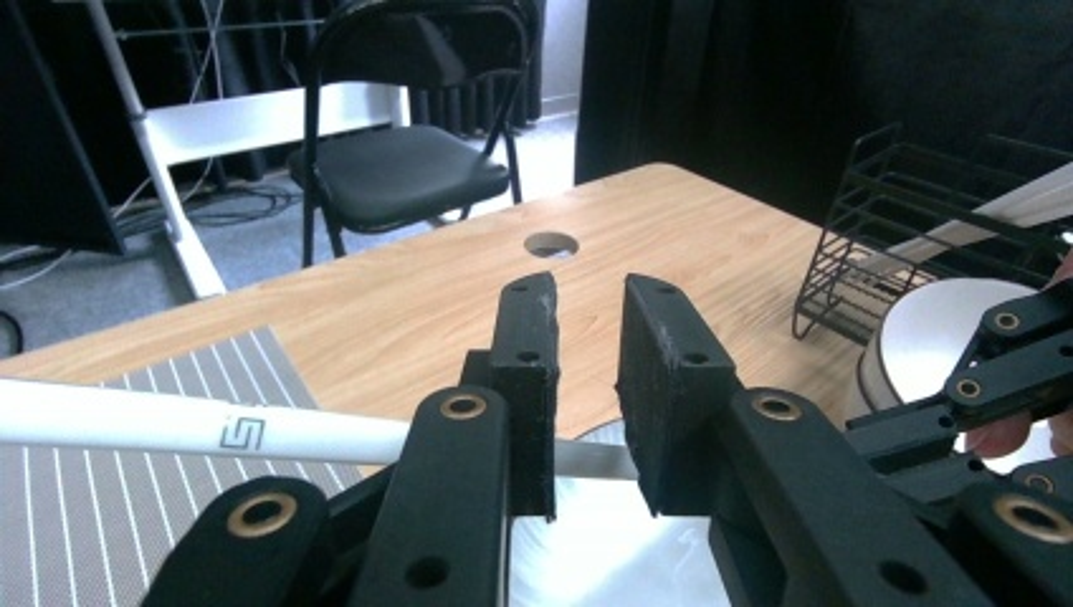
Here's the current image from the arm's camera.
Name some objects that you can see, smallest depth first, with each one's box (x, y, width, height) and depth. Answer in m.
gray striped mat: [0, 329, 359, 278], 0.265 m
black folding chair: [288, 0, 251, 266], 1.043 m

